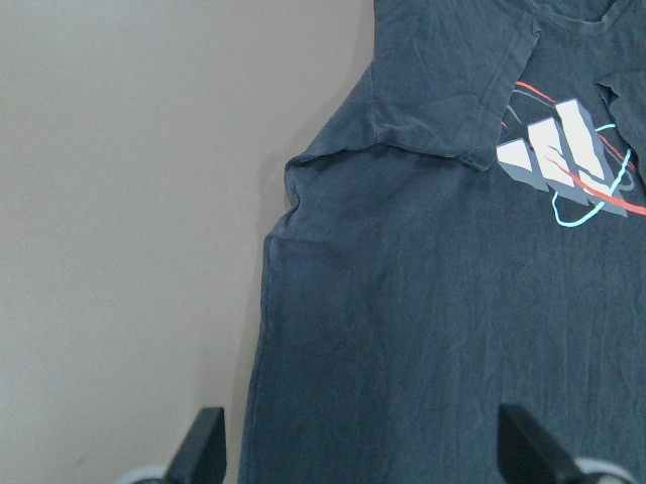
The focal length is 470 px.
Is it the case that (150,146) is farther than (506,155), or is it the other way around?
(506,155)

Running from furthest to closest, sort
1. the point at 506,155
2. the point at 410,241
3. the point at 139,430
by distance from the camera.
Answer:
1. the point at 506,155
2. the point at 410,241
3. the point at 139,430

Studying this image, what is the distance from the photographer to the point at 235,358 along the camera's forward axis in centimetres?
32.4

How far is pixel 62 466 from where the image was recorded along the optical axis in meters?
0.270

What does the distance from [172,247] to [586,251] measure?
0.390 meters

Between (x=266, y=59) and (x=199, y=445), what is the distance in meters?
0.337

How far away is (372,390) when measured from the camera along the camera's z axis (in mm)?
348

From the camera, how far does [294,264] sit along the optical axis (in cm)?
35.0

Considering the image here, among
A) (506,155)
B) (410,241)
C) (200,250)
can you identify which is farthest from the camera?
(506,155)

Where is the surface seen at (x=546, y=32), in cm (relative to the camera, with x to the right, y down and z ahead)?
(23.9, -22.7, 50.1)

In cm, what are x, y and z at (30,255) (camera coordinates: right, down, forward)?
(-18.3, 0.7, 29.3)

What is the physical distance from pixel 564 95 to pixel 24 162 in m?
0.503

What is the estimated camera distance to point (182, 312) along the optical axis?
0.318 metres

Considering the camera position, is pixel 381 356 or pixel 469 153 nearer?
pixel 381 356

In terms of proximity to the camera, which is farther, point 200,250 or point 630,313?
point 630,313

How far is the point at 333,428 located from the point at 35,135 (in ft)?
0.930

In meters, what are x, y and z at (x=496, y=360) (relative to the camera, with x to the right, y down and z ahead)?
(0.145, 0.098, 0.395)

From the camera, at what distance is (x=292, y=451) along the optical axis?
31.6 cm

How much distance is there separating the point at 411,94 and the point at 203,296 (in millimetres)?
255

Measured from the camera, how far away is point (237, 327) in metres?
0.329

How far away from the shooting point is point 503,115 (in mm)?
459

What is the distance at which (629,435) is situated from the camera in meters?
0.423

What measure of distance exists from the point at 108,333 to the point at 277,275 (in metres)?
0.117
